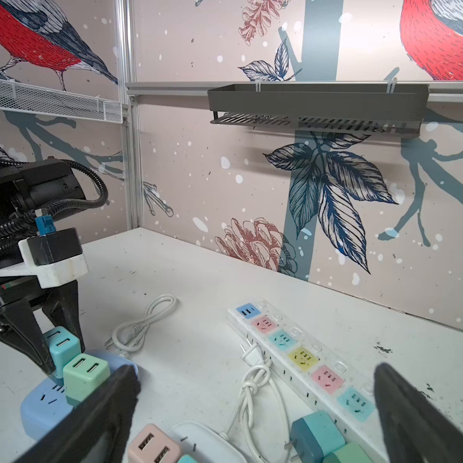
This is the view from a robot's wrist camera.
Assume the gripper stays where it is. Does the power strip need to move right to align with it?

nope

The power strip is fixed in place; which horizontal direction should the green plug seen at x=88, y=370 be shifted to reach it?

right

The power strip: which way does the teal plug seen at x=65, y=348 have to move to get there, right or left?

right

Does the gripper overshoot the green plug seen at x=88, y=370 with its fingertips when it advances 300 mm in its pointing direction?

yep

